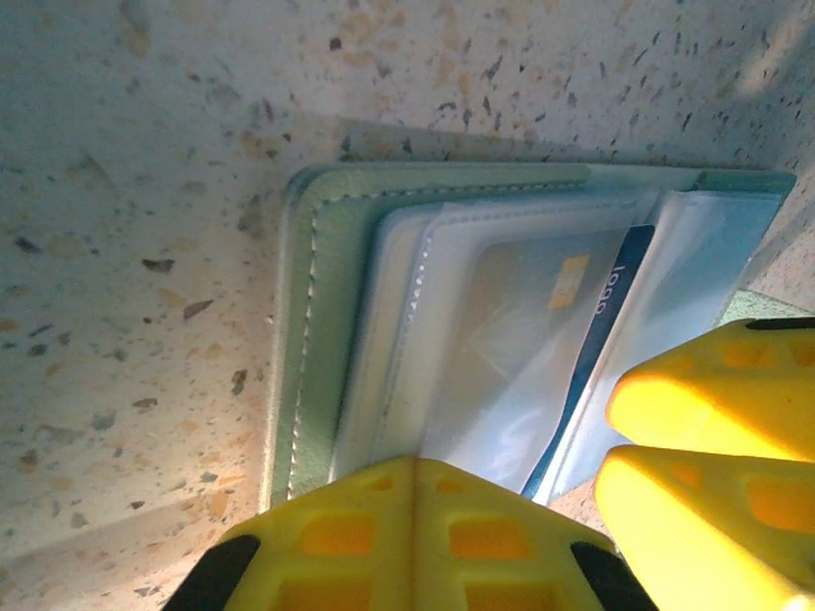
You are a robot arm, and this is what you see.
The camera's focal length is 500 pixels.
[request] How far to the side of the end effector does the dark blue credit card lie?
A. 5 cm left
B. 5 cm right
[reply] B.
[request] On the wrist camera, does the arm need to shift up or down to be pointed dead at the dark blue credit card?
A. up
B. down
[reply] A.
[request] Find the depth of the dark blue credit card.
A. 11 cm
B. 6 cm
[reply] A.
